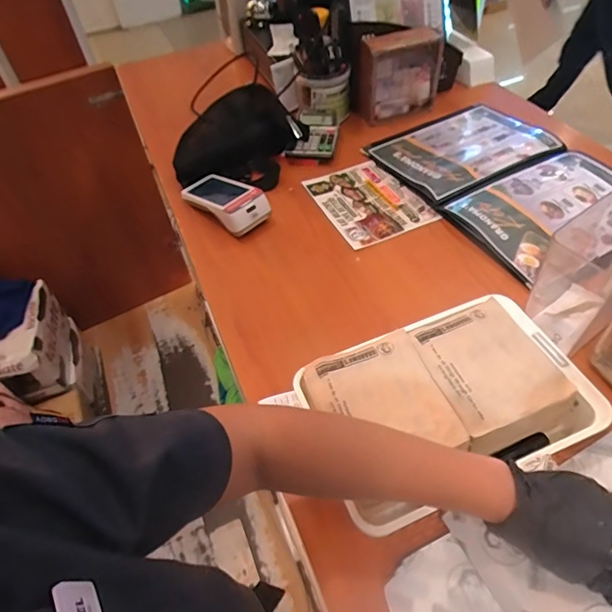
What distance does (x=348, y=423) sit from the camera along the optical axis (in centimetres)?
36.2

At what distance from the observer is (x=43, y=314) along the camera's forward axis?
134.6cm

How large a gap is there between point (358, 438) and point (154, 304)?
1.63m

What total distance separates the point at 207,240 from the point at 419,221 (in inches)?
14.06

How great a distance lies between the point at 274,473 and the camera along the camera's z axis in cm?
34.1

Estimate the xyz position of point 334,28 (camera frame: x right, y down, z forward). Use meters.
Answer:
(0.058, -0.567, 0.923)

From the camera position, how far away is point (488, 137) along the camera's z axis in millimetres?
884

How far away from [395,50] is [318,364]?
0.71m

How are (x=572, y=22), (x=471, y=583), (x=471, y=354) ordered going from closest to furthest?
(x=471, y=583), (x=471, y=354), (x=572, y=22)

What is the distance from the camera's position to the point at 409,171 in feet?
2.72

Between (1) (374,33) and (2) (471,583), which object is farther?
(1) (374,33)

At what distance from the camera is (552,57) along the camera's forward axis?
2344 mm

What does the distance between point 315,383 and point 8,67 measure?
1.35m

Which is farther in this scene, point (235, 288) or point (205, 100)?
point (205, 100)

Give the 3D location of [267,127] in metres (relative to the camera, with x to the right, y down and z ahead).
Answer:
(-0.074, -0.343, 0.871)

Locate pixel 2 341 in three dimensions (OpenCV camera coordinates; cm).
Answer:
(-83.9, 9.9, 124.9)

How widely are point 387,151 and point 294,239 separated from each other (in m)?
0.31

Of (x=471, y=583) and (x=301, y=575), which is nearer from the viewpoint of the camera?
(x=471, y=583)

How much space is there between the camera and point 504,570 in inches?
15.54

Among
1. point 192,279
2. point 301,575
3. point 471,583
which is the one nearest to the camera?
point 471,583

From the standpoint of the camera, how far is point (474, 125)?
0.93m

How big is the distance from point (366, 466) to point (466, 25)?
3.769 feet

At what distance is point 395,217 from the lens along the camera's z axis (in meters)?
0.77
